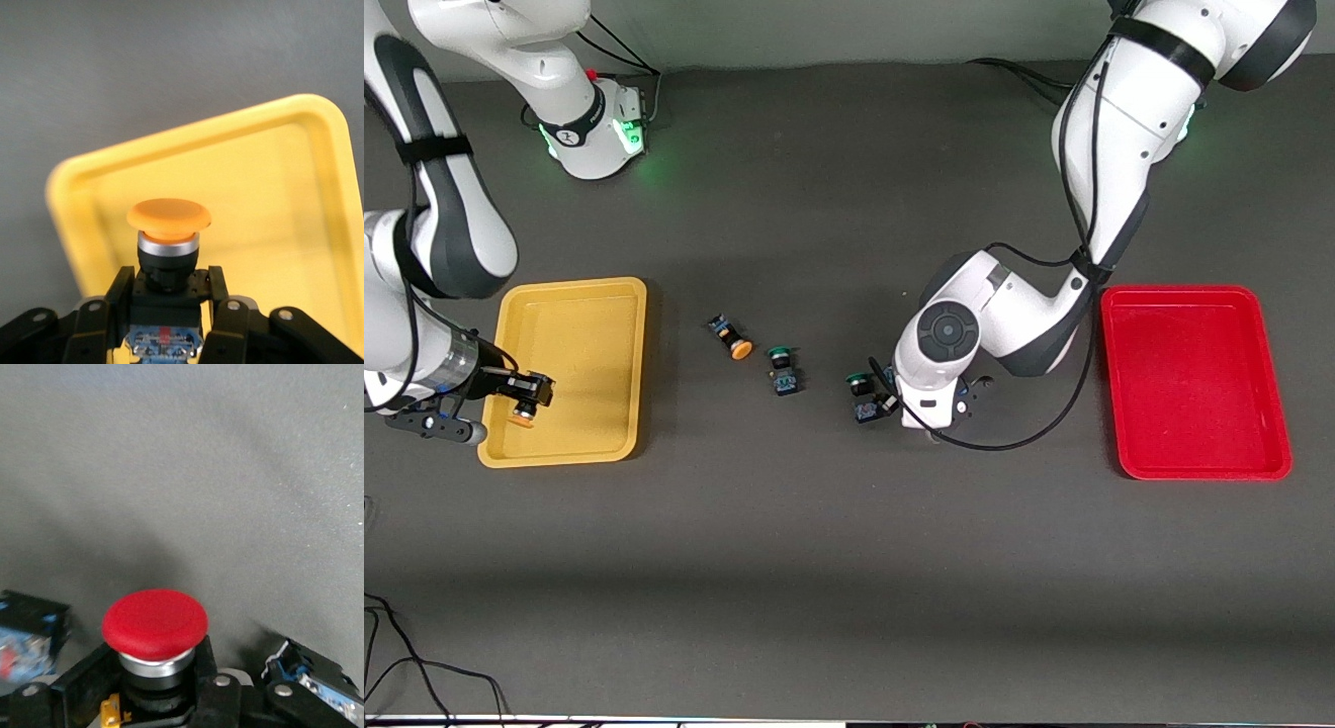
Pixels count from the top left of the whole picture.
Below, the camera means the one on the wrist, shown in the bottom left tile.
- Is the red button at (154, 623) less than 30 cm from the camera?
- Yes
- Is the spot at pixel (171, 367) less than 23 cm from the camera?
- Yes
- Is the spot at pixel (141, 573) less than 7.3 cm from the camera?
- No
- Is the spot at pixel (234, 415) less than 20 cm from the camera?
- Yes
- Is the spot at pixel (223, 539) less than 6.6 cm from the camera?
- No
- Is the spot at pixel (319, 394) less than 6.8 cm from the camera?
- No
